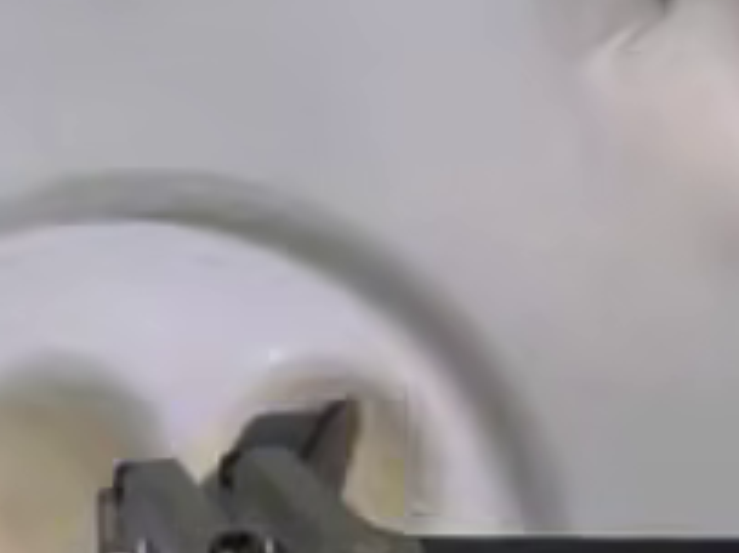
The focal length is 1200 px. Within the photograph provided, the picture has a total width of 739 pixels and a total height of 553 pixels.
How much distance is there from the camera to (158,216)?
472 mm

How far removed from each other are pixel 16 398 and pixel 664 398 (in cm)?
25.2

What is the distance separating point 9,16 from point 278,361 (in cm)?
16.9

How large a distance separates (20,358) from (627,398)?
23.6cm

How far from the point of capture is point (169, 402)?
1.548ft

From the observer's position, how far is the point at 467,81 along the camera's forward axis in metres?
0.49

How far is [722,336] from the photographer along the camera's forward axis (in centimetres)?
49.6

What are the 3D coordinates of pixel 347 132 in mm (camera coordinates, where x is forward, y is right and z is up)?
(484, -8, 58)

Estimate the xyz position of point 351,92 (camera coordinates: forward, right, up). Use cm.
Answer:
(48.4, -0.6, 7.5)

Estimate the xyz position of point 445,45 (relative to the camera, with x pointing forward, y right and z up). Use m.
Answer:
(0.487, 0.032, 0.096)

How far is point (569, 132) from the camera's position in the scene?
491 millimetres

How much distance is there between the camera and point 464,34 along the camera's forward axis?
0.49 m

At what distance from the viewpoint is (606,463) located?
48.9 cm

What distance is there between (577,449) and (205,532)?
346 mm

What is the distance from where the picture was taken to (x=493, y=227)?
48.8cm

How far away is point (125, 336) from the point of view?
1.530 ft

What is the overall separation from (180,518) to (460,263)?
0.33 metres
